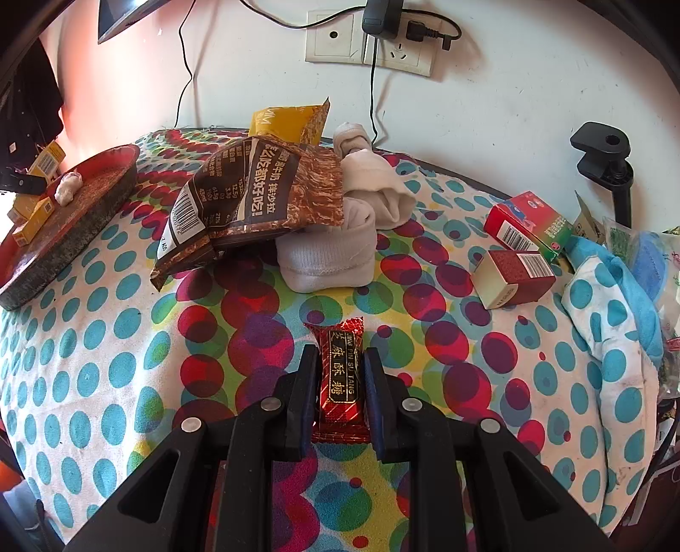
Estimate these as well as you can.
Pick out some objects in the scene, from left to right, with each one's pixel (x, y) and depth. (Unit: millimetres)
1. brown snack bag: [259, 188]; 117 mm
2. yellow snack bag: [304, 125]; 204 mm
3. white rolled sock: [312, 258]; 137 mm
4. white rolled sock: [348, 137]; 243 mm
5. white rolled sock: [368, 177]; 169 mm
6. dark red small box: [502, 278]; 137 mm
7. red green box: [524, 222]; 183 mm

